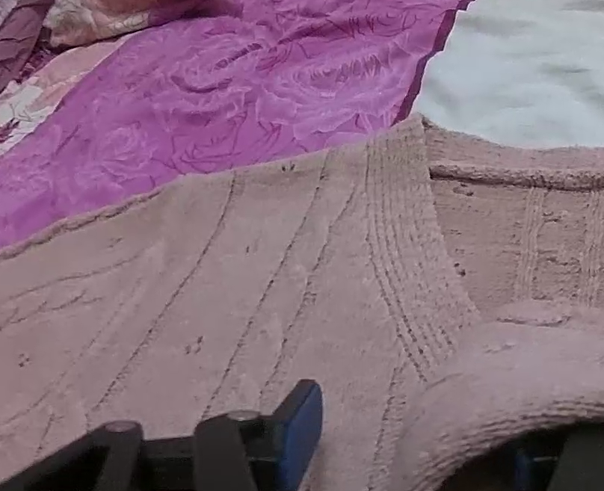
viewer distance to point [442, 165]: 25.3 centimeters.
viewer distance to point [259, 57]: 44.7 centimeters.
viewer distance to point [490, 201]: 23.4 centimeters.
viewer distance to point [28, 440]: 21.6 centimeters.
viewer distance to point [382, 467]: 16.4 centimeters.
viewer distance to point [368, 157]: 27.1 centimeters.
